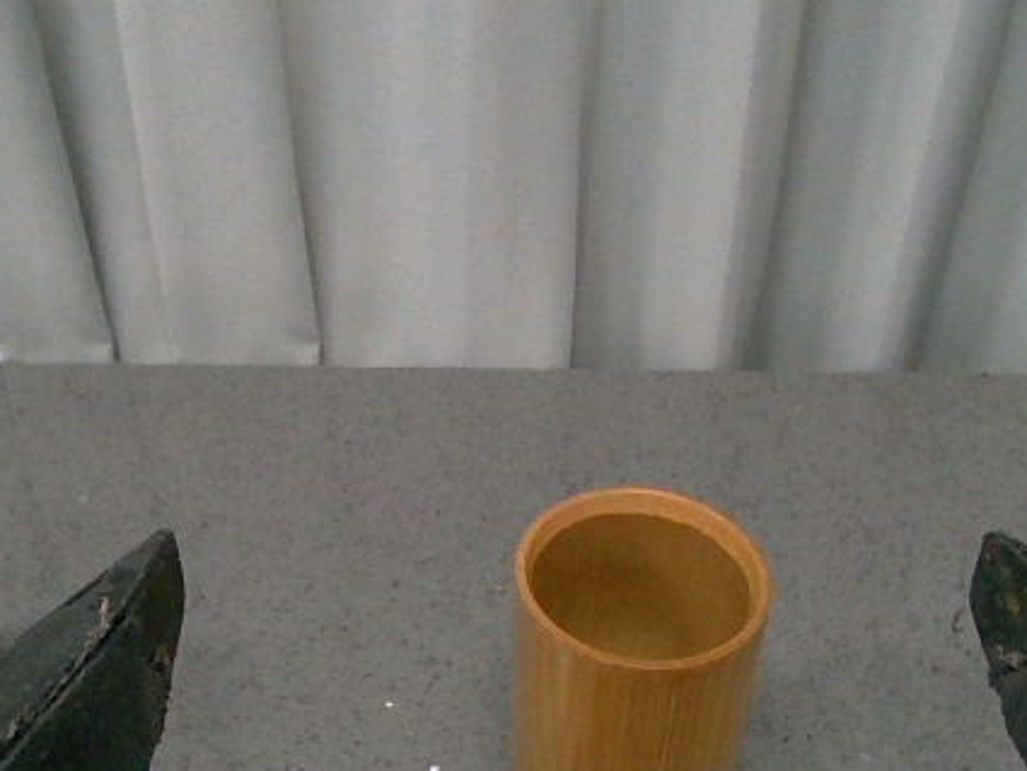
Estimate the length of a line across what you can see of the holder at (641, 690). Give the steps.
Real size ≈ 7.7 cm
Edges: (518, 696), (752, 696)
Size in pixels = 752 − 518 = 234 px
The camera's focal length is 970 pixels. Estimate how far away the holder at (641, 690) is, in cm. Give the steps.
Depth = focal length × real size ÷ size in pixels = 970 × 7.7 ÷ 234 = 31.9 cm
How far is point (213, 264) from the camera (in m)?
0.618
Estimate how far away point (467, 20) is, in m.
0.535
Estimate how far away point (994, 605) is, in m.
0.096
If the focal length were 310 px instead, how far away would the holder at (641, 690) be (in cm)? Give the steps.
Depth = focal length × real size ÷ size in pixels = 310 × 7.7 ÷ 234 = 10.2 cm
